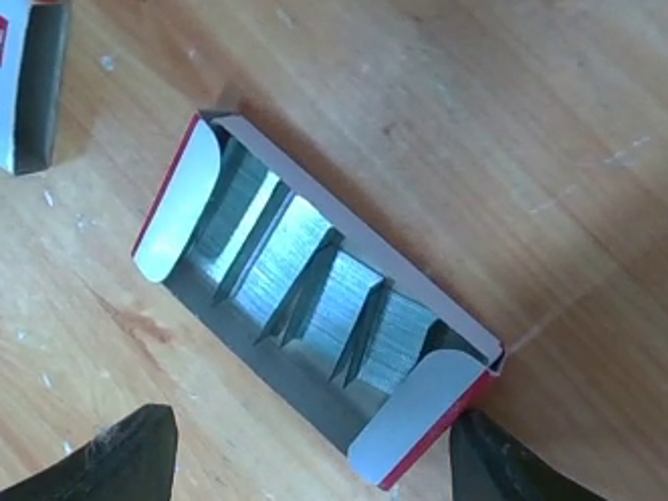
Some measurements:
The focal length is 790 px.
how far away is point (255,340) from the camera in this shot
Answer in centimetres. Roughly 16.0 centimeters.
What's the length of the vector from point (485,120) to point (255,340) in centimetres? Roughly 6.4 centimeters.
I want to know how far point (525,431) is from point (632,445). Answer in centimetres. Roughly 1.9 centimeters.
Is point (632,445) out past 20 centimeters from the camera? No.
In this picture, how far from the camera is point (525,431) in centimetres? Roughly 14.2 centimeters.
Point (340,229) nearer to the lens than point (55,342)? Yes.
